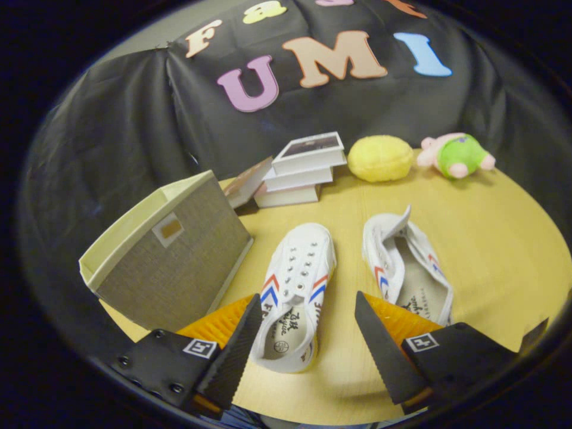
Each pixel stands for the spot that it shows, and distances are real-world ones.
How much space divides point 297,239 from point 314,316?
13.9 centimetres

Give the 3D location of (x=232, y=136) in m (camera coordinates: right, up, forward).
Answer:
(-0.305, 0.486, 0.967)

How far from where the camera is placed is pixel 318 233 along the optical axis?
0.280 meters

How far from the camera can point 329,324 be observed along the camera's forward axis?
187mm

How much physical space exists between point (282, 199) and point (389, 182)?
0.903ft

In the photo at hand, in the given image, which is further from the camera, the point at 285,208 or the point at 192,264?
the point at 285,208

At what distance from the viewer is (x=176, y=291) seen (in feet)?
0.686

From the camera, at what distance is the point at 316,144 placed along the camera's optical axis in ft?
1.738

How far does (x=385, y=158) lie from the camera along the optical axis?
1.297 feet

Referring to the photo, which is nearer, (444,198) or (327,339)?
(327,339)

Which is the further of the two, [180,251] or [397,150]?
[397,150]

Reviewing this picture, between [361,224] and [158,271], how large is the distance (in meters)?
0.331

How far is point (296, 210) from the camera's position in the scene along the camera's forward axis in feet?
1.484

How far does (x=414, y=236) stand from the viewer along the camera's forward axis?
0.214 m

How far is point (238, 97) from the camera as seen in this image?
82.6 centimetres

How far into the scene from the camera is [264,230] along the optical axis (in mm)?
415

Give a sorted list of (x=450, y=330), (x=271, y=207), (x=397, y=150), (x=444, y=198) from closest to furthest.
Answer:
(x=450, y=330) → (x=444, y=198) → (x=397, y=150) → (x=271, y=207)

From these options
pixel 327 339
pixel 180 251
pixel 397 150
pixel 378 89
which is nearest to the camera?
pixel 327 339

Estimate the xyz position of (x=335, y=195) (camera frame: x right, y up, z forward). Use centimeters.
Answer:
(11.9, 5.5, 46.0)

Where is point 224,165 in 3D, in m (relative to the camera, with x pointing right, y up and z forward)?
(-0.368, 0.331, 1.081)

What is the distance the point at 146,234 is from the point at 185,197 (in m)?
0.088

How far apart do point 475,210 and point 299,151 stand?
45.3 centimetres

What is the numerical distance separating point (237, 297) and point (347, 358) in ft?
0.624
